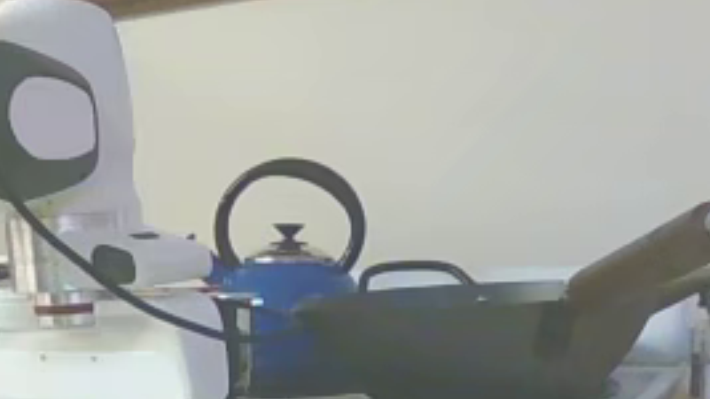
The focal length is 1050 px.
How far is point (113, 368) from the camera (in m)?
0.65
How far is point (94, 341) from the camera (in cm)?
65.5
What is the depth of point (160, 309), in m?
0.61
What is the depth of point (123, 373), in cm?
64.2
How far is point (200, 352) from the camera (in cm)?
62.0
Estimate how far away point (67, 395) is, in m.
0.67
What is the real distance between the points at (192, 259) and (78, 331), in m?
0.09
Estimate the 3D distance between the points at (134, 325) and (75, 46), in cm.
16.7
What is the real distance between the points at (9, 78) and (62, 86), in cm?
3.8
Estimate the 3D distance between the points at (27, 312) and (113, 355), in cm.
7.5
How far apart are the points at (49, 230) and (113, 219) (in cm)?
3.9
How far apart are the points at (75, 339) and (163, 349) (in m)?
0.07
